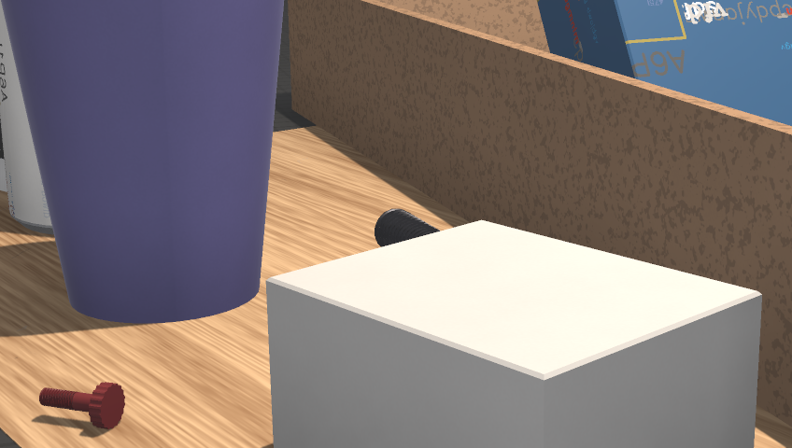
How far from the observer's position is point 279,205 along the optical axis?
57.8 cm

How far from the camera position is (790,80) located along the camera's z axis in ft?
1.694

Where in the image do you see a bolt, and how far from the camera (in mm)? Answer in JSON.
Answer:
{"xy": [95, 404], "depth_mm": 354}

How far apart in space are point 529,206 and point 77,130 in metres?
0.164

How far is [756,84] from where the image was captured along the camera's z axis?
1.678 ft

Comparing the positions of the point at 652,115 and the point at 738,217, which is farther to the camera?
the point at 652,115

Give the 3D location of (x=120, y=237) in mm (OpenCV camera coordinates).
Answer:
(-85, 4, 428)

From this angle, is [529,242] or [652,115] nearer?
[529,242]

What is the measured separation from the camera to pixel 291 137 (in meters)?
0.712

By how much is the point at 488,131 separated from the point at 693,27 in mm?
85

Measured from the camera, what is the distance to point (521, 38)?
0.819m

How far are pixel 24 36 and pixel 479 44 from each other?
177mm

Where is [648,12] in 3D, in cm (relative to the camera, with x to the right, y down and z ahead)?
(9.3, -7.8, 50.9)

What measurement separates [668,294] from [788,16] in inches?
9.85

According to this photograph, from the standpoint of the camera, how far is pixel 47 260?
19.98 inches

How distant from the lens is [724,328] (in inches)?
12.03

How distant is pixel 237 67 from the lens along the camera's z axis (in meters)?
0.421

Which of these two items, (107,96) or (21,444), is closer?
(21,444)
